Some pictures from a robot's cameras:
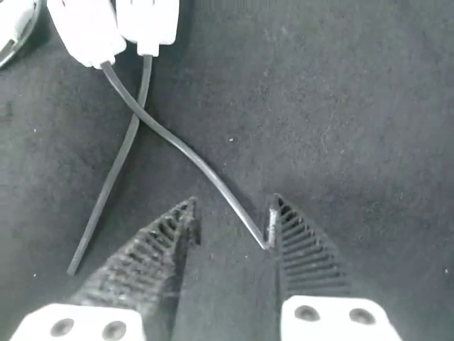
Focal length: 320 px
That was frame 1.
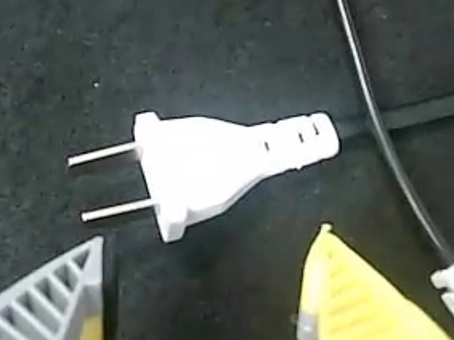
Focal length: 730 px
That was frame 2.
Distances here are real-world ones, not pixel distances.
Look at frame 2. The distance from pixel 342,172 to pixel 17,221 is 67 millimetres.
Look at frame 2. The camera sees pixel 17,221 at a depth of 146 millimetres.
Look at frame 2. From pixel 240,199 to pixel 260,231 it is 8 millimetres.
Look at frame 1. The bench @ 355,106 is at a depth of 172 millimetres.
